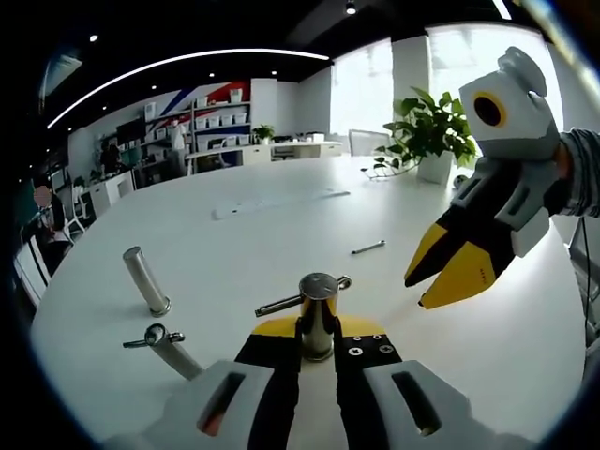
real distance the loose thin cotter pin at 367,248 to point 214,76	576.3cm
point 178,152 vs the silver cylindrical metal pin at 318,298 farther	point 178,152
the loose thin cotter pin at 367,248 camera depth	23.6cm
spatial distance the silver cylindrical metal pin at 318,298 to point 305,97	571.5cm
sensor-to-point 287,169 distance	73.5cm
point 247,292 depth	17.3cm
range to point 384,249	23.6cm
